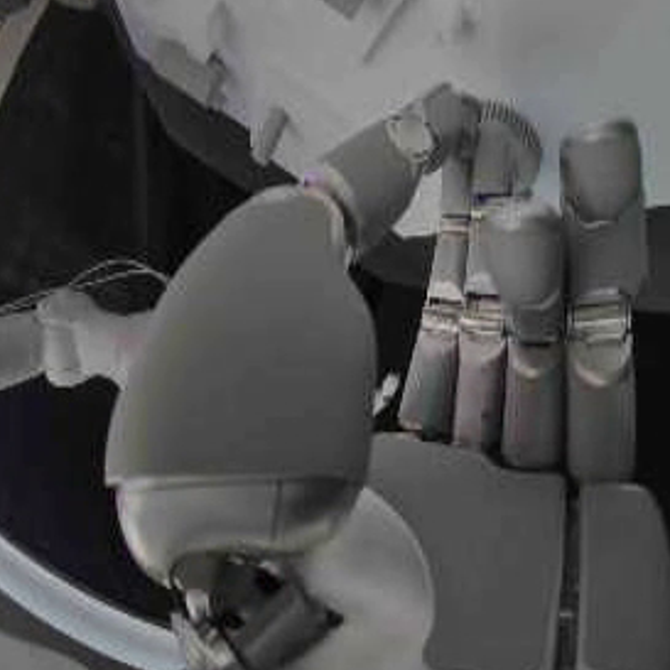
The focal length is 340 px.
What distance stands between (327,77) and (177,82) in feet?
0.45

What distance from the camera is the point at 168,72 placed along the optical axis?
0.22 metres

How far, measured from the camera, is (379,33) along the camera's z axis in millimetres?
127

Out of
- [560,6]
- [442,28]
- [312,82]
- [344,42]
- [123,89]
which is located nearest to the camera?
[560,6]

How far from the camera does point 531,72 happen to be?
107mm

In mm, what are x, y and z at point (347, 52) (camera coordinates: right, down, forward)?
(3, -122, 153)

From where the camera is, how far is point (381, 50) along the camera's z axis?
14.4 centimetres

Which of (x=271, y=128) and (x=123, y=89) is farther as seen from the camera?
(x=123, y=89)

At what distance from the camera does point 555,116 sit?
119 mm

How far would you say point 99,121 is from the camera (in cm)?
99.5

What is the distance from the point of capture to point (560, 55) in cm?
9.1

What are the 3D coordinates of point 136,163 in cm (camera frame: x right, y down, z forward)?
(-79.4, -48.6, 110.9)

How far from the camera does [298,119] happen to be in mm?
225

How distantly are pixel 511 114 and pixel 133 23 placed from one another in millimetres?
332

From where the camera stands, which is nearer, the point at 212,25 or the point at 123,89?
the point at 212,25

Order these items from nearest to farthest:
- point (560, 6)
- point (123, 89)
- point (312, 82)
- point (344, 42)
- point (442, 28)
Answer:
point (560, 6) → point (442, 28) → point (344, 42) → point (312, 82) → point (123, 89)

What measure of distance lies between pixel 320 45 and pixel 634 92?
16.4cm

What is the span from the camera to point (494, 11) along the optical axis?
0.09 metres

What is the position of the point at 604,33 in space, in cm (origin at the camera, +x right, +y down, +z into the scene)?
(9.8, -8.4, 7.1)

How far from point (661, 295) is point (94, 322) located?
2.265 ft

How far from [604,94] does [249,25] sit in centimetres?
20.8

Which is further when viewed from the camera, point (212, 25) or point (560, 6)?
point (212, 25)

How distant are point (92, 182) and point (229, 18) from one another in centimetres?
125.5
